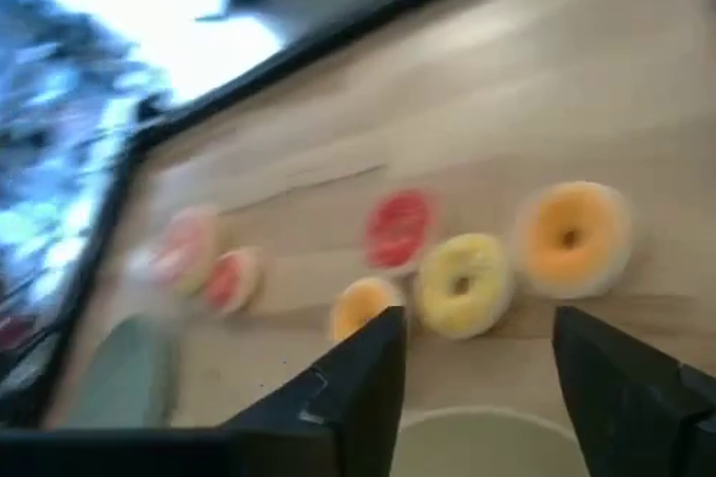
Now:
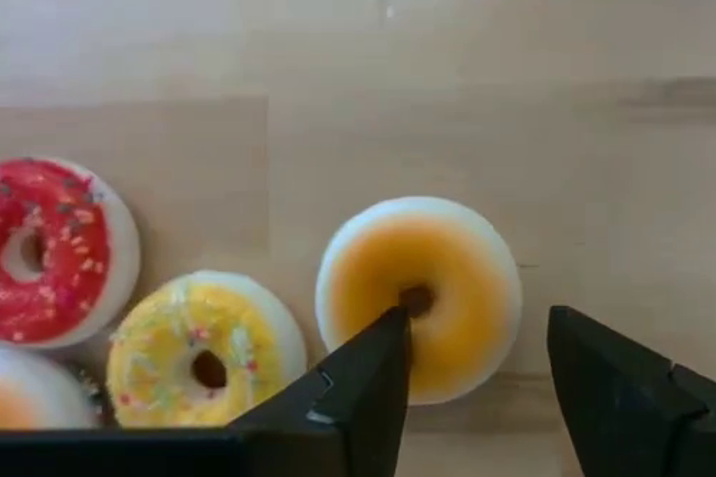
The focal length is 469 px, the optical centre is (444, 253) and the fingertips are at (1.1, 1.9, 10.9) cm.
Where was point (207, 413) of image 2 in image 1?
[460, 301]
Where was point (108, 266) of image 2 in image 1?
[428, 231]
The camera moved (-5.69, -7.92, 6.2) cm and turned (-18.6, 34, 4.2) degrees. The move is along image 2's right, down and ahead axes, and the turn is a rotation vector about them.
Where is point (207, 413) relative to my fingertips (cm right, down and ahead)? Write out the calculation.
In image 1: (460, 301)
Lens distortion: small
With the camera's turn undone = (460, 301) rotated by (18.6, -34, -4.2) degrees = (142, 147)
Disparity in y = 147 − 413 = -266 px
Pixels from centre = 147 − 253 = -106 px
Depth = (focal length × move down − pixels from centre × move ahead) ÷ disparity = (469 × (-7.92) − (-106) × 6.2) ÷ (-266) = (-3714.48 − (-657.2)) ÷ (-266) = -3057.28 ÷ (-266) = 11.5 cm
Right of the camera = (x − centre x) × depth ÷ focal length = (207 − 444) × 11.5 ÷ 469 = -5.8 cm
Down from the camera = (y − centre y) × depth ÷ focal length = (413 − 253) × 11.5 ÷ 469 = 3.9 cm
From the fingertips = (right, down, depth) − fingertips = (-5.8, 3.9, 11.5) − (1.1, 1.9, 10.9) = (-6.9, 2.0, 0.6) cm
Between the fingers? no
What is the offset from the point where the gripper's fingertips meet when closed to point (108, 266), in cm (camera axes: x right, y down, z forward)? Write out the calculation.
In image 1: (428, 231)
Lens distortion: small
With the camera's turn undone = (428, 231) rotated by (18.6, -34, -4.2) degrees = (75, 53)
Disparity in y = 53 − 266 = -213 px
Pixels from centre = 53 − 253 = -200 px
Depth = (focal length × move down − pixels from centre × move ahead) ÷ disparity = (469 × (-7.92) − (-200) × 6.2) ÷ (-213) = (-3714.48 − (-1240)) ÷ (-213) = -2474.48 ÷ (-213) = 11.6 cm
Right of the camera = (x − centre x) × depth ÷ focal length = (108 − 444) × 11.6 ÷ 469 = -8.3 cm
Down from the camera = (y − centre y) × depth ÷ focal length = (266 − 253) × 11.6 ÷ 469 = 0.3 cm
From the fingertips = (right, down, depth) − fingertips = (-8.3, 0.3, 11.6) − (1.1, 1.9, 10.9) = (-9.4, -1.6, 0.7) cm
Between the fingers? no
